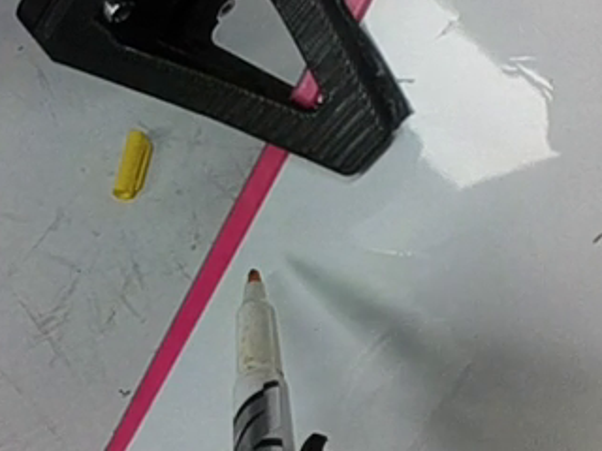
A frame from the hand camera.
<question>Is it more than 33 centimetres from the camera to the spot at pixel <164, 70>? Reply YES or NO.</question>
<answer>NO.</answer>
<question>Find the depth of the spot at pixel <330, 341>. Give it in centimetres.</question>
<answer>It's roughly 15.7 centimetres from the lens.</answer>
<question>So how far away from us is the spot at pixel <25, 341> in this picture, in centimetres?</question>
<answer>It's about 30.1 centimetres away.</answer>
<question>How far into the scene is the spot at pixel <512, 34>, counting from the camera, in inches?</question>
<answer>It's roughly 4.8 inches from the lens.</answer>
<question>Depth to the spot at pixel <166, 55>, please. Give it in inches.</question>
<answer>5.6 inches.</answer>
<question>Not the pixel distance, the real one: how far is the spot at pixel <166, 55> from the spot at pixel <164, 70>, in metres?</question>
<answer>About 0.005 metres.</answer>
